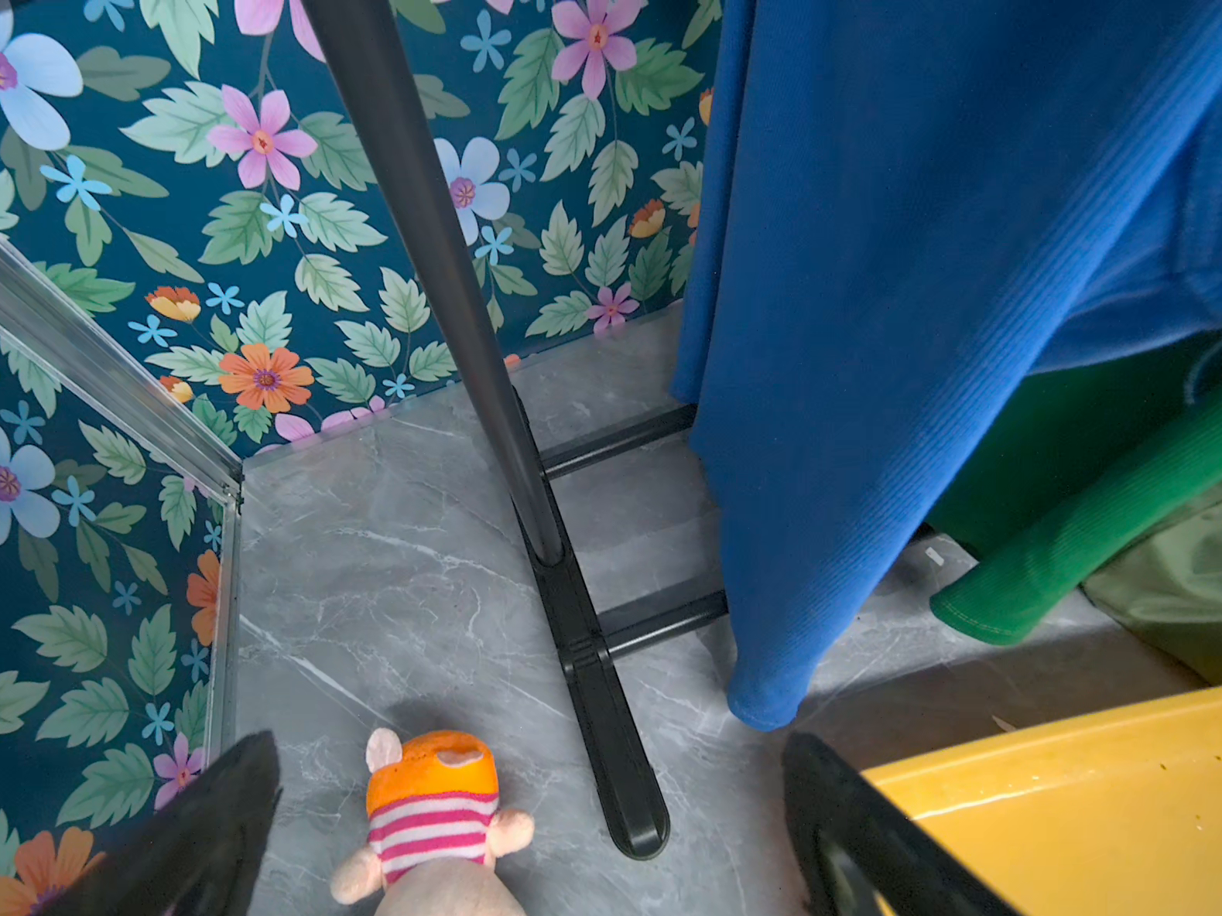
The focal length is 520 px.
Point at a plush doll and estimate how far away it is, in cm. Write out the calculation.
Position in the image: (441, 833)
Opposite edges: (370, 828), (533, 832)
Size in pixels = √((533 - 370)² + (832 - 828)²) = 163 px
Actual size ≈ 9.7 cm
Depth = focal length · actual size / size in pixels = 520 · 9.7 / 163 = 30.9 cm
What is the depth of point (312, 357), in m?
0.521
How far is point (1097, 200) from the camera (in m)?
0.097
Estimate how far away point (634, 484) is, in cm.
47.4
